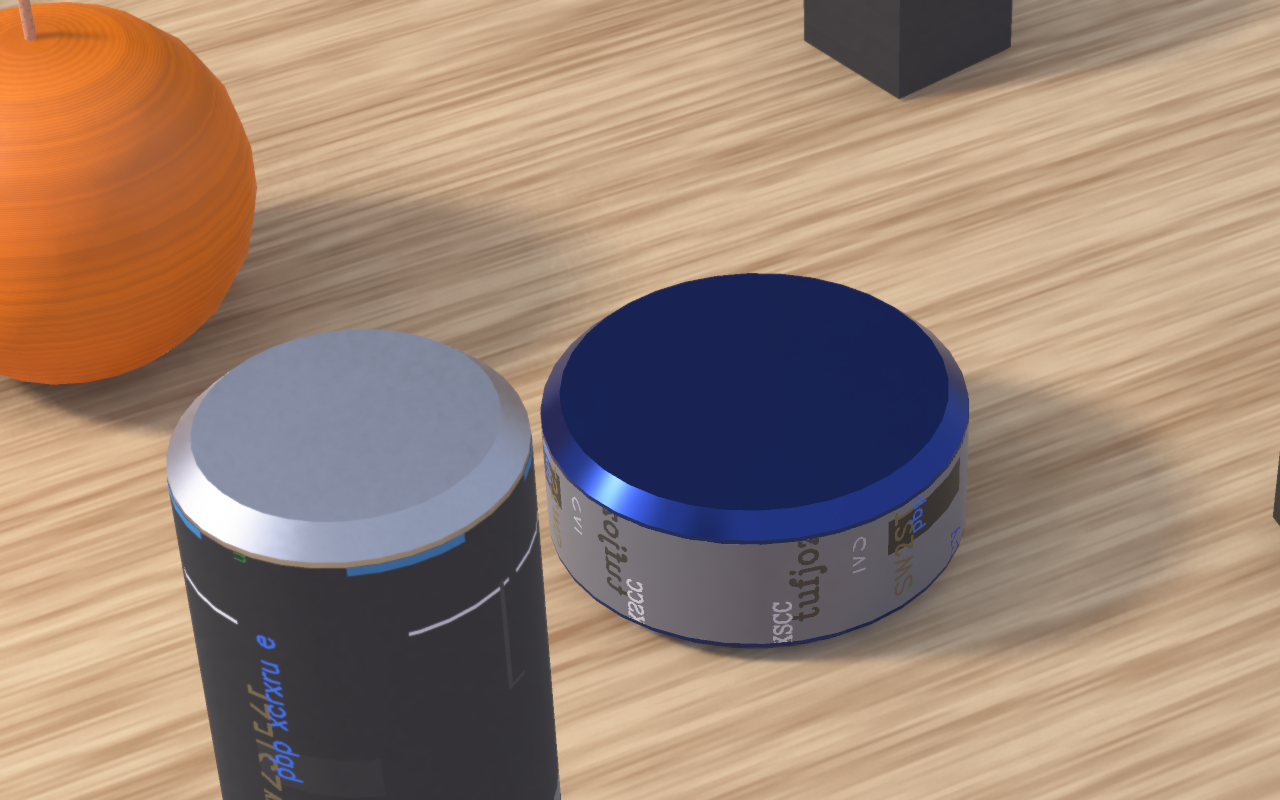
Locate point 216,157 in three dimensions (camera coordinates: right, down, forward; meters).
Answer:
(-0.089, -0.051, 0.651)

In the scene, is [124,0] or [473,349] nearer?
[473,349]

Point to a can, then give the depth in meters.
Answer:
[756, 460], 0.594 meters

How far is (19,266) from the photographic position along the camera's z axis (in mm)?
633

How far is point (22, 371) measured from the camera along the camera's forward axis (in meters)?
0.66

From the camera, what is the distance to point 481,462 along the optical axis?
0.44 m

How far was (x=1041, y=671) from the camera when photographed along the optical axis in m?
0.59

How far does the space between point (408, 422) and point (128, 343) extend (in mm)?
218

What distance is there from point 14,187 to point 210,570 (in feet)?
0.69

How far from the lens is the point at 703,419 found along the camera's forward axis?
605 millimetres

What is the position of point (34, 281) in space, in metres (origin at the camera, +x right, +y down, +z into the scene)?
(-0.124, -0.024, 0.634)

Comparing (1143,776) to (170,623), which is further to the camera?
(170,623)

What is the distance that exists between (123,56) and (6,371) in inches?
2.83

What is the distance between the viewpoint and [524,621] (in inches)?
17.99

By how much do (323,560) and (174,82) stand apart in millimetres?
243

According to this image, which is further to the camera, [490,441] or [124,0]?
[124,0]

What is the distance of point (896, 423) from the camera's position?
60.1cm

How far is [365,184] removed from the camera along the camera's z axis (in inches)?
29.09
